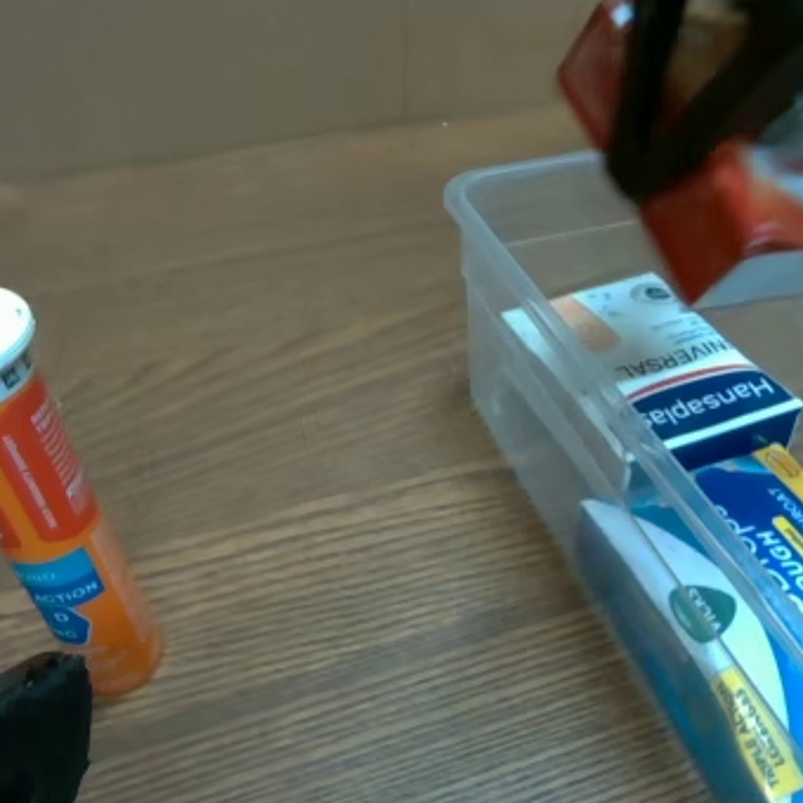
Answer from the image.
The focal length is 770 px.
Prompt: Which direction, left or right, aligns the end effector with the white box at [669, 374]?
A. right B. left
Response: A

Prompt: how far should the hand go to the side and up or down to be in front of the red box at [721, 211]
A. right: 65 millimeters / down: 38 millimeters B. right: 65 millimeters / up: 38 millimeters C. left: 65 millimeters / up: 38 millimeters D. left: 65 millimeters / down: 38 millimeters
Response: B

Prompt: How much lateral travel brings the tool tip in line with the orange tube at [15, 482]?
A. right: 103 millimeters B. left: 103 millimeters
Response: B

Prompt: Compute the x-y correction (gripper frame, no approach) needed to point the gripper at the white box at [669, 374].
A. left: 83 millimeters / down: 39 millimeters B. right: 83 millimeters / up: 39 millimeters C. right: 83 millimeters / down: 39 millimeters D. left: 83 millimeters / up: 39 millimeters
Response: C

